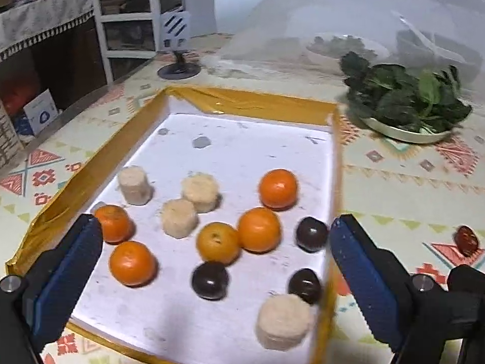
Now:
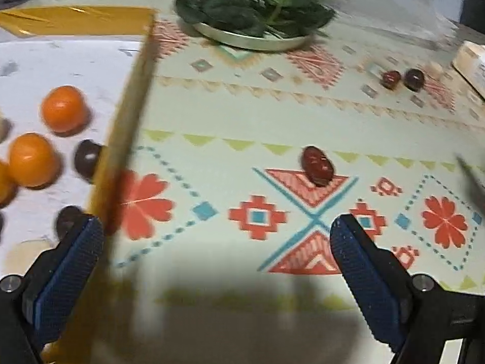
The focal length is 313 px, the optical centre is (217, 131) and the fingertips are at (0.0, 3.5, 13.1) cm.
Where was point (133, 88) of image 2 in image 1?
[335, 176]
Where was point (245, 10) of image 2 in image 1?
[407, 109]
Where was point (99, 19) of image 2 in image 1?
[286, 108]
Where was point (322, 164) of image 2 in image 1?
[471, 239]
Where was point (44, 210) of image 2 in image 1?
[269, 271]
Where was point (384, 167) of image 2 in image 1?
out of view
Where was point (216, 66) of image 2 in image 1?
[386, 157]
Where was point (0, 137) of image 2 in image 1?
[214, 206]
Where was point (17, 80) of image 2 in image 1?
[213, 154]
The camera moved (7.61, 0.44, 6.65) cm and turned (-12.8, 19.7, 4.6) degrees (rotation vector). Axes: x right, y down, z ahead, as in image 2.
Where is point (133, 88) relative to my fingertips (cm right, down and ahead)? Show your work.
Same point in image 1: (335, 176)
Lens distortion: too large to triangulate
Depth by eye ≈ 22.7 cm
Right of the camera ≈ -6.3 cm
Down from the camera ≈ -3.3 cm
Offset = (right, down, depth) - fingertips = (-6.3, -3.3, 22.7) - (0.0, 3.5, 13.1) = (-6.3, -6.8, 9.6) cm
Between the fingers? no
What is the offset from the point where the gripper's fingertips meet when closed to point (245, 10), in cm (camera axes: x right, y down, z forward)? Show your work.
Same point in image 1: (407, 109)
Lens distortion: too large to triangulate
Depth by eye ≈ 31.4 cm
Right of the camera ≈ 3.0 cm
Down from the camera ≈ -12.8 cm
Offset = (right, down, depth) - fingertips = (3.0, -12.8, 31.4) - (0.0, 3.5, 13.1) = (3.0, -16.3, 18.3) cm
Between the fingers? no
